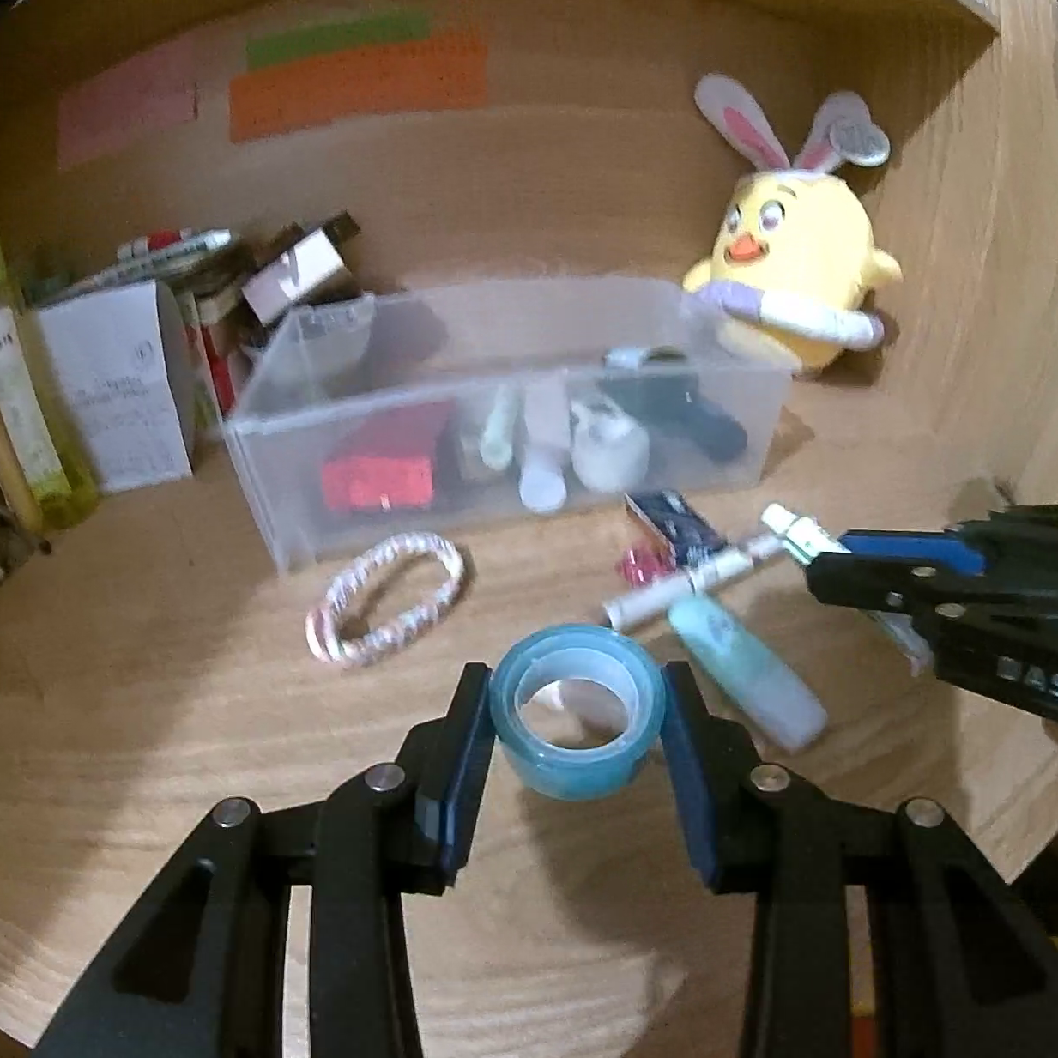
true width of the tape roll at (595, 655): 3.8 cm
the yellow chick plush at (795, 259) range from camera: 32.0 cm
the tape roll at (595, 655) depth (from camera): 12.1 cm
